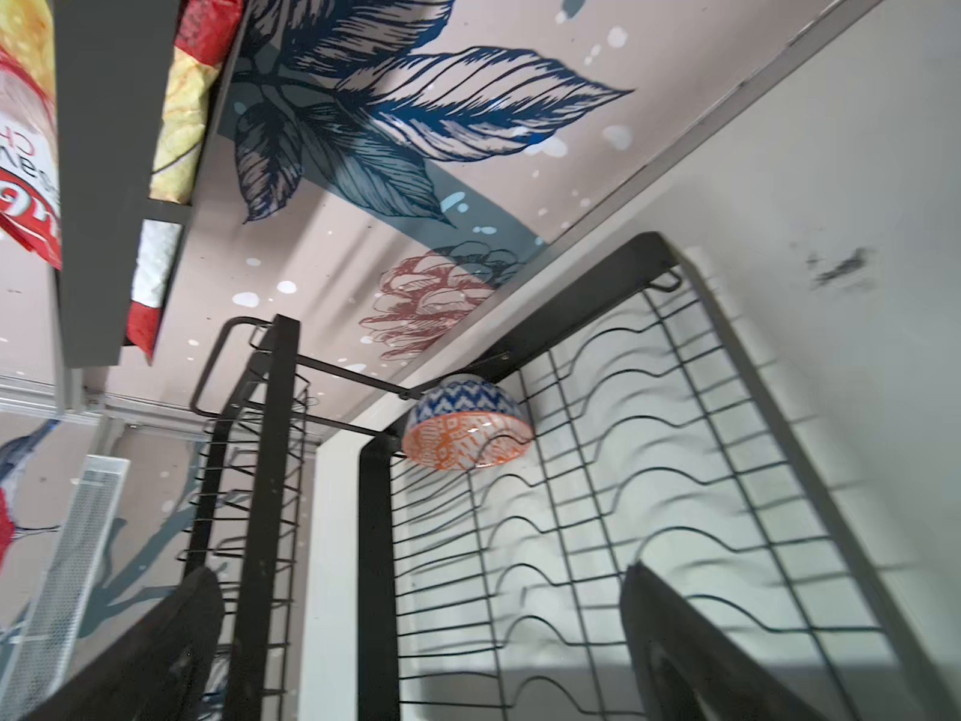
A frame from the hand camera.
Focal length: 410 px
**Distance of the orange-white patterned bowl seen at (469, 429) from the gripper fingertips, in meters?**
approximately 0.312m

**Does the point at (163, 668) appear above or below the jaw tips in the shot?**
below

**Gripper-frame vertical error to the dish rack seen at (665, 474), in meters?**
down by 0.098m

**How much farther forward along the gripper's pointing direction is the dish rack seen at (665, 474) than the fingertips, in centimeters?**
approximately 14.1cm

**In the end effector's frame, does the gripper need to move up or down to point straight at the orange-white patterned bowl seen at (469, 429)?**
down

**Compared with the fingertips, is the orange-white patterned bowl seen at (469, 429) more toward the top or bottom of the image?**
top

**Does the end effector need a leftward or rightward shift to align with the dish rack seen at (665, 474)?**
right

